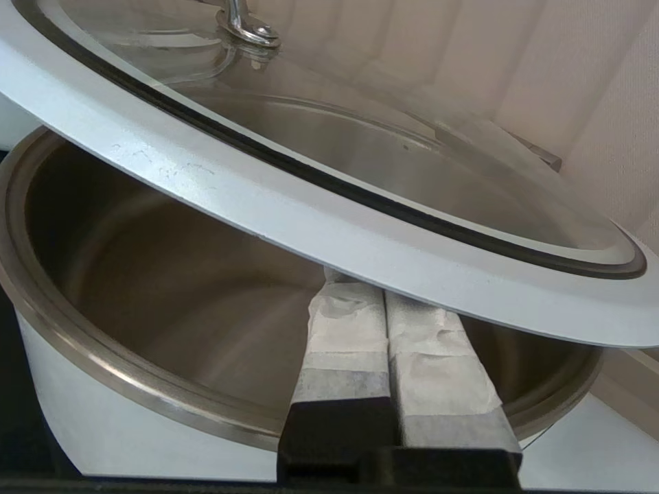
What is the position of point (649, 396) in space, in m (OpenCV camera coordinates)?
(0.256, 0.119, 0.341)

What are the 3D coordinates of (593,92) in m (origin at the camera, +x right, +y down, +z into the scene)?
(0.210, -0.123, 0.343)

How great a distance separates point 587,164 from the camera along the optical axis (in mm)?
355

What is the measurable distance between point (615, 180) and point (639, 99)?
0.203ft

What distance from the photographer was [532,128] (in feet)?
1.257

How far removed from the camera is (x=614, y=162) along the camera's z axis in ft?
1.116

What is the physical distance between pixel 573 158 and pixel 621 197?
0.163 ft

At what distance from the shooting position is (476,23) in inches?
15.89

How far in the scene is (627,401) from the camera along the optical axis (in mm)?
344

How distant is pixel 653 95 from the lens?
315 mm

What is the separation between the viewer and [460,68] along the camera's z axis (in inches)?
16.67

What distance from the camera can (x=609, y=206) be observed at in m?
0.348

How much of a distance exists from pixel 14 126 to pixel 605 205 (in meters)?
0.500

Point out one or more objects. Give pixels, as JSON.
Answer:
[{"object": "lid", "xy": [340, 248]}, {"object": "pot", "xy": [128, 371]}]
